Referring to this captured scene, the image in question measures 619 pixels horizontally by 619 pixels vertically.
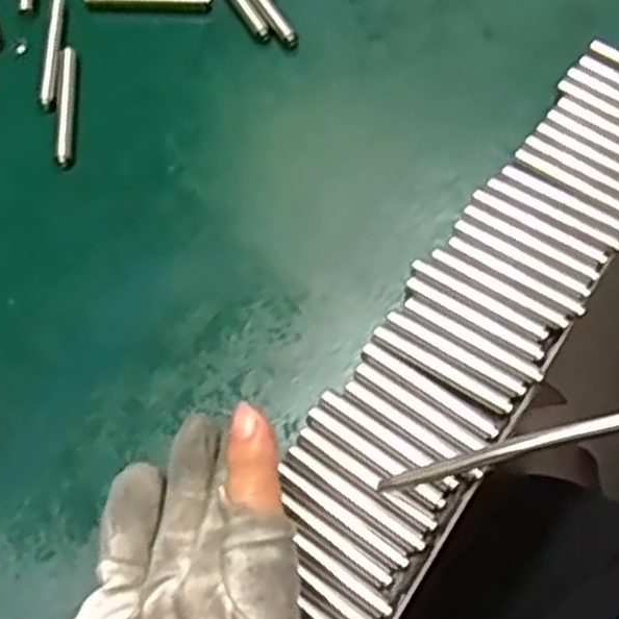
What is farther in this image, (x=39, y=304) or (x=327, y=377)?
(x=39, y=304)

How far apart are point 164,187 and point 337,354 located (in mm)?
108

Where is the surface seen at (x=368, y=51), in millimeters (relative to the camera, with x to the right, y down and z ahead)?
(27, -117, 376)

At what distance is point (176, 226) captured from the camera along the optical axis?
35.1 cm

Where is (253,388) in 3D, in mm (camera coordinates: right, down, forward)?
(-21, 30, 319)

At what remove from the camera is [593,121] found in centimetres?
34.1

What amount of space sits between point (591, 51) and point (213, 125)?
0.167 meters

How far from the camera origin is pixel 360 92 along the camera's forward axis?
1.206 feet

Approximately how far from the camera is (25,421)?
12.90 inches

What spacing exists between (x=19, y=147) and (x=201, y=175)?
84 mm

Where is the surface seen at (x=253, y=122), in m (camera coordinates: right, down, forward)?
(-0.024, -0.081, 0.366)

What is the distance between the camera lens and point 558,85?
35.0 cm

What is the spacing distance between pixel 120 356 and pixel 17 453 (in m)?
0.051

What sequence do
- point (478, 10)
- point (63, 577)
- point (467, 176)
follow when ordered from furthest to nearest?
point (478, 10), point (467, 176), point (63, 577)

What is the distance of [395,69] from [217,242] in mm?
113

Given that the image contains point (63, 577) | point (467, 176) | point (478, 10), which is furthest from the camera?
point (478, 10)

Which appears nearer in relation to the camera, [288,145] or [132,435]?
[132,435]

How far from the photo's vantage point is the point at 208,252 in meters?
0.343

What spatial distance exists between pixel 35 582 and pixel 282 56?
240 millimetres

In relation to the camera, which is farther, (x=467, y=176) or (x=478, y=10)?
(x=478, y=10)

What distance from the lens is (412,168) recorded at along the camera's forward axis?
34.5cm

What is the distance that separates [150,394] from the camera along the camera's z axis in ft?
1.063

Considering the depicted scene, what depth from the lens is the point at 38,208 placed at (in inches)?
14.41
